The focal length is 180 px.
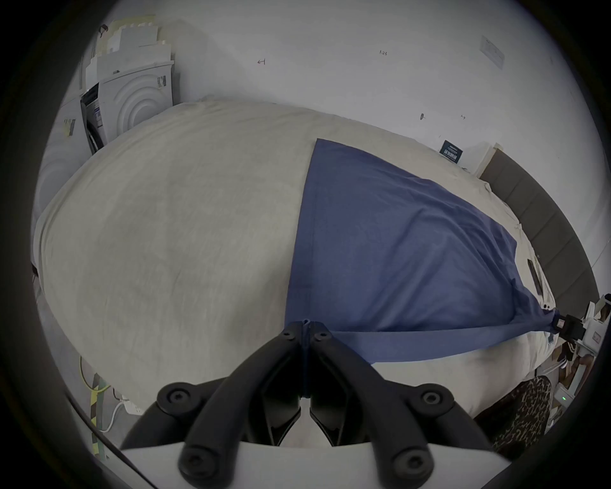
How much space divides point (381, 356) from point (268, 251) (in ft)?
0.486

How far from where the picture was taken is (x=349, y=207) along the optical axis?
0.251 meters

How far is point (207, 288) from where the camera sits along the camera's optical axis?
0.153m

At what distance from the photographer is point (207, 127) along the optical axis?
1.317 ft

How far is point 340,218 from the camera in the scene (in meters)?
0.234

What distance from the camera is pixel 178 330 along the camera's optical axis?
4.83 inches

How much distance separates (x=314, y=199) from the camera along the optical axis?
25.4 cm

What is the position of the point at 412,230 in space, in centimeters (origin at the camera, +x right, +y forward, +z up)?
(15.9, 24.1, 2.1)

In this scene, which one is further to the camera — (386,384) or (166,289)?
(166,289)

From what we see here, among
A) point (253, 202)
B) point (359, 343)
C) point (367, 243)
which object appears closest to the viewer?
point (359, 343)

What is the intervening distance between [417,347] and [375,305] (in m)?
0.060

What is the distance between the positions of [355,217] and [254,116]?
555 millimetres

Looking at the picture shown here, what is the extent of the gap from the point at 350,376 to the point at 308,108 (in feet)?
3.827

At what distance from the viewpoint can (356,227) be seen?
228mm

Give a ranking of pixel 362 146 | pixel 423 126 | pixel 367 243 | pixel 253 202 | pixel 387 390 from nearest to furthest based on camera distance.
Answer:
pixel 387 390 → pixel 367 243 → pixel 253 202 → pixel 362 146 → pixel 423 126

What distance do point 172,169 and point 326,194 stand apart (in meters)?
0.287

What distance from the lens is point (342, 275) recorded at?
0.596 feet

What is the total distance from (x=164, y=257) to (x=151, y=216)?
8.3 cm

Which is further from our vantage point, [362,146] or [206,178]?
[362,146]

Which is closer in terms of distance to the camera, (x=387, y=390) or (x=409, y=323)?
(x=387, y=390)

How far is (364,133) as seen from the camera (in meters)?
0.587

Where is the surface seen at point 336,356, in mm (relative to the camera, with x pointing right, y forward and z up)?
(14, 70, -50)

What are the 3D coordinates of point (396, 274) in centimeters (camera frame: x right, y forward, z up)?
(10.5, 19.0, -3.5)
